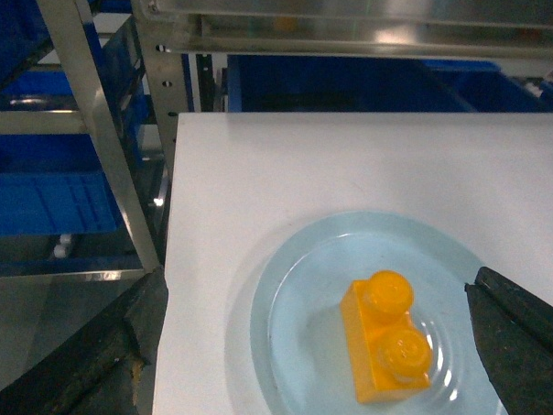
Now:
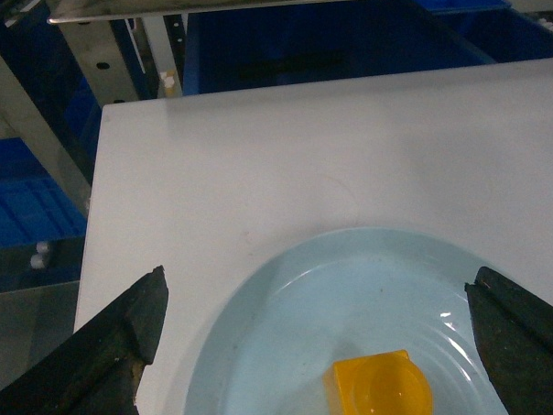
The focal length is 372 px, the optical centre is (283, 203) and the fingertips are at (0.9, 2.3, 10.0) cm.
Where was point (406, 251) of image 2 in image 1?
[402, 231]
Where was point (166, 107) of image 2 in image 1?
[226, 118]
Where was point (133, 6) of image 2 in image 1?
[224, 46]
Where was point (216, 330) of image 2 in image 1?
[269, 267]
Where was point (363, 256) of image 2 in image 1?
[371, 231]
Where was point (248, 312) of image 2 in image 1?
[289, 260]
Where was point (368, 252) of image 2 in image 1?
[374, 229]
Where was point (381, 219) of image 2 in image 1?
[383, 210]
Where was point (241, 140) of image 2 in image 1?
[282, 147]
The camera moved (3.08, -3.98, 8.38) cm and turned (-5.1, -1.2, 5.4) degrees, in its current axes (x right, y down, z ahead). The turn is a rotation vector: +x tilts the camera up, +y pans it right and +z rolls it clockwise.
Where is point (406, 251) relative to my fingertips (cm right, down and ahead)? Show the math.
Same point in image 1: (402, 231)
Lens distortion: small
Without the rotation = (402, 231) rotated by (5.1, 1.2, -5.4) degrees = (411, 186)
Parallax in y = 186 - 251 = -65 px
Pixels from centre = 186 - 203 = -17 px
Depth = (focal length × move down - pixels from centre × move ahead) / parallax = (372 × (-3.98) - (-17) × 8.38) / (-65) = (-1480.56 - (-142.46)) / (-65) = -1338.1 / (-65) = 20.6 cm
Right of the camera = (x - centre x) × depth / focal length = (406 - 283) × 20.6 / 372 = 6.8 cm
Down from the camera = (y - centre y) × depth / focal length = (251 - 203) × 20.6 / 372 = 2.7 cm
Offset = (right, down, depth) - fingertips = (6.8, 2.7, 20.6) - (0.9, 2.3, 10.0) = (5.9, 0.4, 10.6) cm
Would closing now pinch that exact spot? no
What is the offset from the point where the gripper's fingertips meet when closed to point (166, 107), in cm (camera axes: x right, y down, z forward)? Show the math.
Same point in image 1: (226, 118)
Lens distortion: small
Without the rotation = (226, 118) rotated by (5.1, 1.2, -5.4) degrees = (223, 88)
Parallax in x = 223 - 166 = 57 px
Pixels from centre = 223 - 283 = -60 px
Depth = (focal length × move right - pixels from centre × move ahead) / parallax = (372 × 3.08 - (-60) × 8.38) / 57 = (1145.76 - (-502.8)) / 57 = 1648.56 / 57 = 28.9 cm
Right of the camera = (x - centre x) × depth / focal length = (166 - 283) × 28.9 / 372 = -9.1 cm
Down from the camera = (y - centre y) × depth / focal length = (107 - 203) × 28.9 / 372 = -7.5 cm
Offset = (right, down, depth) - fingertips = (-9.1, -7.5, 28.9) - (0.9, 2.3, 10.0) = (-10.0, -9.8, 18.9) cm
Would closing now pinch that exact spot? no
